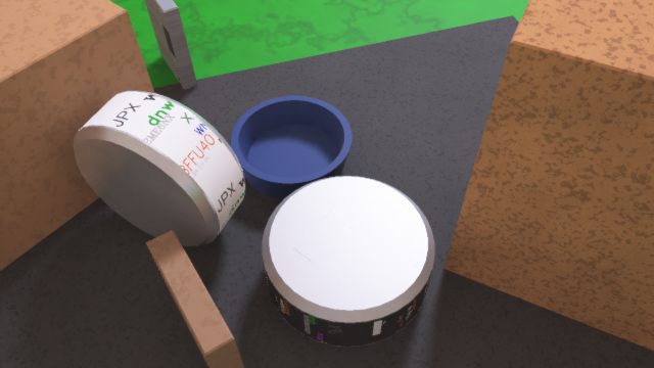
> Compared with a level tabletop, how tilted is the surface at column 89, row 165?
90°.
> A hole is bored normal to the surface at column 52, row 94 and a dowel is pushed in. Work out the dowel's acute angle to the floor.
0°.
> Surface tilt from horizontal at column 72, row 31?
0°.
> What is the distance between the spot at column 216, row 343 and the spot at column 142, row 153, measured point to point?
0.089 metres.
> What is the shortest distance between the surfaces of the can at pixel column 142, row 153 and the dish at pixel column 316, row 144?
0.016 metres.
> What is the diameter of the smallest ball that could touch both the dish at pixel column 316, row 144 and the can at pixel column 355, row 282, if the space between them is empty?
0.010 metres.
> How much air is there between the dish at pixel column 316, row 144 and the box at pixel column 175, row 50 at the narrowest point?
0.063 metres.
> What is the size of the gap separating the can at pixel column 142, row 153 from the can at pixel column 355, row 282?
0.019 metres.
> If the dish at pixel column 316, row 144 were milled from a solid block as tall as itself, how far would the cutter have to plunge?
0.018 metres.
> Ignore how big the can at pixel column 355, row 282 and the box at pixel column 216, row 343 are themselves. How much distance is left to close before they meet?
0.028 metres.
